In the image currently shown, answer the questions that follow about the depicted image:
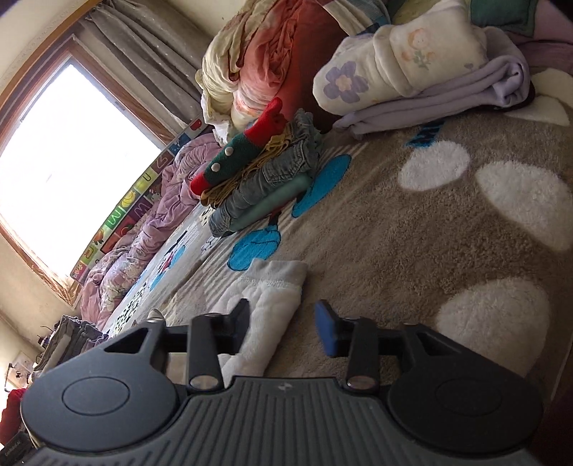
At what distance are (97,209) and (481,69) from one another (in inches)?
83.76

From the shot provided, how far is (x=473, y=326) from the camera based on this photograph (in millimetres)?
93

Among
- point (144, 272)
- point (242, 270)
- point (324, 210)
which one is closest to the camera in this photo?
point (324, 210)

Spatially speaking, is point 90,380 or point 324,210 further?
point 324,210

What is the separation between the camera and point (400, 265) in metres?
0.150

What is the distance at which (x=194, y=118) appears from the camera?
1.619 meters

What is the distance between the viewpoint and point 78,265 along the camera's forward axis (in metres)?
1.520

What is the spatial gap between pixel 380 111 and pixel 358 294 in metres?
0.212

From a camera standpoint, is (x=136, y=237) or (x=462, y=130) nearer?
(x=462, y=130)

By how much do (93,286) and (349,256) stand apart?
1.818 meters

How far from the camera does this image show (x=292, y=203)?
14.45 inches

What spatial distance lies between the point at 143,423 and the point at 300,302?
0.150 meters

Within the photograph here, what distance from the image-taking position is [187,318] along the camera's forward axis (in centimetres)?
35.5

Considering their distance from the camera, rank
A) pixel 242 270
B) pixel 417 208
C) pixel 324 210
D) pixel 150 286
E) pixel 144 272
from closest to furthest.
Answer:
pixel 417 208, pixel 324 210, pixel 242 270, pixel 150 286, pixel 144 272

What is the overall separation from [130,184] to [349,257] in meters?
1.944

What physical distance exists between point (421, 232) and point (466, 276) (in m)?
0.049

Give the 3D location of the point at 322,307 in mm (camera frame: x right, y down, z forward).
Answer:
(17, 29, 114)

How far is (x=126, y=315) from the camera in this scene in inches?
31.99

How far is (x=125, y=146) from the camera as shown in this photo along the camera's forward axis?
163.7 centimetres

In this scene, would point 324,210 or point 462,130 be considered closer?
point 462,130

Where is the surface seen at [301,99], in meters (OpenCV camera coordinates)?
(0.037, -0.283, 0.478)

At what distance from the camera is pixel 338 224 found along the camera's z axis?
0.763 feet

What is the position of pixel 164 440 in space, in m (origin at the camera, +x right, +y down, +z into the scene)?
(-0.022, 0.037, 0.036)
